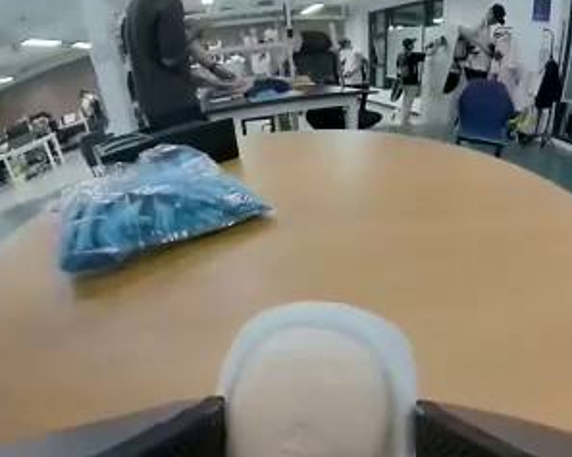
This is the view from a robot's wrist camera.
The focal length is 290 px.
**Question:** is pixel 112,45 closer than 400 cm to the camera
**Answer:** yes

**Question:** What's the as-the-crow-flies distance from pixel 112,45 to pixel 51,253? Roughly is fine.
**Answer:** Estimated: 323 cm.

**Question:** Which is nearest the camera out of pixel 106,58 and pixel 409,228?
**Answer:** Pixel 409,228 is nearer.

